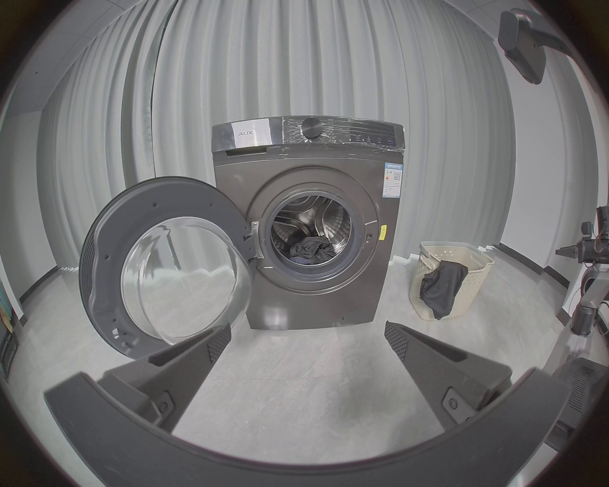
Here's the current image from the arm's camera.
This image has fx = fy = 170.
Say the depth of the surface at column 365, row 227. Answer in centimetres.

54.6 cm

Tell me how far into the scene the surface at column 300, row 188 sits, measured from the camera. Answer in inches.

19.2 in

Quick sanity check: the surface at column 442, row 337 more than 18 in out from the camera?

yep

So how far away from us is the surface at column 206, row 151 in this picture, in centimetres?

87.5 cm

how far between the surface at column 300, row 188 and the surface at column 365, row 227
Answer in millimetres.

256 mm

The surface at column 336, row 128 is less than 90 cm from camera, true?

yep

